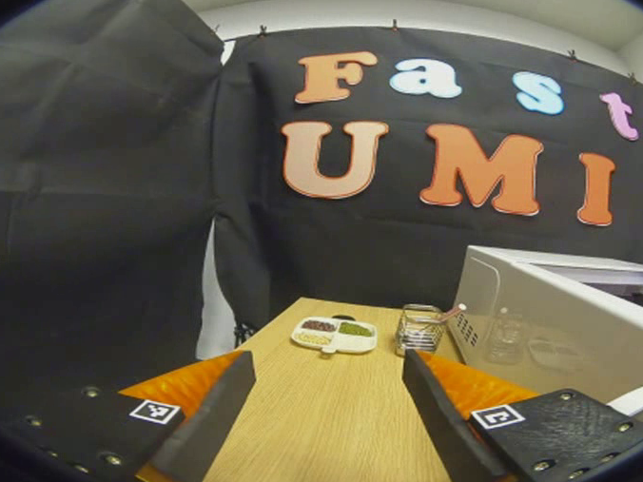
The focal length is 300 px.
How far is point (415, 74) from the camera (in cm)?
82.7
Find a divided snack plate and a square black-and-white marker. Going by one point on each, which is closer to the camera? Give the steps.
Divided snack plate: at (318, 333), depth ≈ 59.9 cm
Square black-and-white marker: at (153, 411), depth ≈ 7.0 cm
Compare the depths: 7.0 < 59.9
Closer: square black-and-white marker
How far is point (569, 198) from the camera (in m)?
0.715
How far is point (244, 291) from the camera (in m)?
1.040
